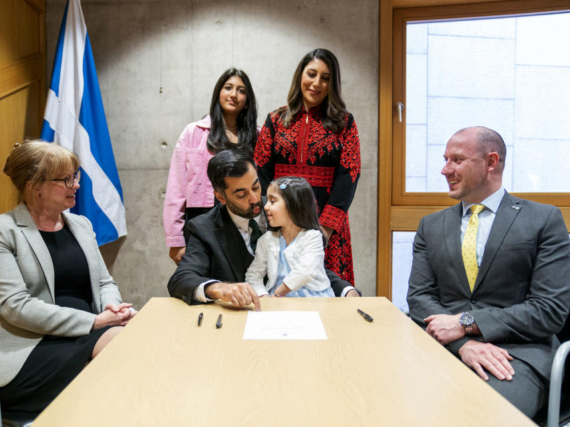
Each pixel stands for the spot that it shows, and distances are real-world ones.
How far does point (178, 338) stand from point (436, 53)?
317 centimetres

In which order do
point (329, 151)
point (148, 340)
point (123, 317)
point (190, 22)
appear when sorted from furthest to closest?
1. point (190, 22)
2. point (329, 151)
3. point (123, 317)
4. point (148, 340)

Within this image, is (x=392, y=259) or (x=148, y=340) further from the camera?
(x=392, y=259)

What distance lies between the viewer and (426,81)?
11.7ft

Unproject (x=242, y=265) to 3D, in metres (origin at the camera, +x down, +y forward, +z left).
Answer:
(0.22, 1.94, 0.18)

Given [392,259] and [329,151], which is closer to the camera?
[329,151]

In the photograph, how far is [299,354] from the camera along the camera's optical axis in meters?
1.14

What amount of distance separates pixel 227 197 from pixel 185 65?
189cm

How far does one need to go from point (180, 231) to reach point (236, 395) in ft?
6.69

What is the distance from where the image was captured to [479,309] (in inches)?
65.0

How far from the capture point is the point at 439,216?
6.42 feet

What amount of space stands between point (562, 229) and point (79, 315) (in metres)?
1.81

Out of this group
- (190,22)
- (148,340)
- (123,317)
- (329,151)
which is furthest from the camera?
(190,22)

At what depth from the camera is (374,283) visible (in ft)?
11.6

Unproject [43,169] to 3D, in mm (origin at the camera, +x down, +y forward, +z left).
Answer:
(-173, 1732, 937)

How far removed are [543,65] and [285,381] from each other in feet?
11.6

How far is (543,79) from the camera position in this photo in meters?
3.51

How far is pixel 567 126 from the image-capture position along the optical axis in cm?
351

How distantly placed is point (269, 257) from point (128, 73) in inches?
90.0

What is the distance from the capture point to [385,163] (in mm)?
3441

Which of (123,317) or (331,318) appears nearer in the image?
(331,318)

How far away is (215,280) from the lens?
1.69 m

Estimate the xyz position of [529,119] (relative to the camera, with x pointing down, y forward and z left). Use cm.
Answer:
(-73, 355, -189)
